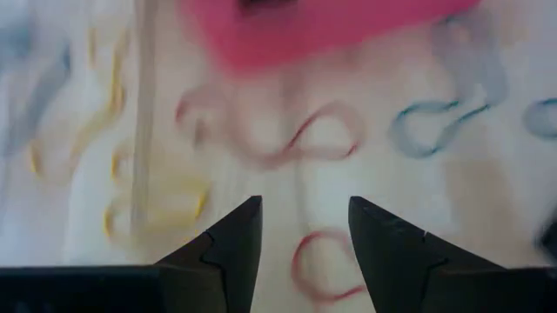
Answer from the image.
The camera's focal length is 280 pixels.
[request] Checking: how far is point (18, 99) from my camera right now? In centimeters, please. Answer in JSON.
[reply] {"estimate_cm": 20.7}
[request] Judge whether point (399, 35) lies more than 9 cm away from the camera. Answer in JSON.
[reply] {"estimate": true}
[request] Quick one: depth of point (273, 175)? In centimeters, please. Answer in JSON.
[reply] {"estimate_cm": 19.2}
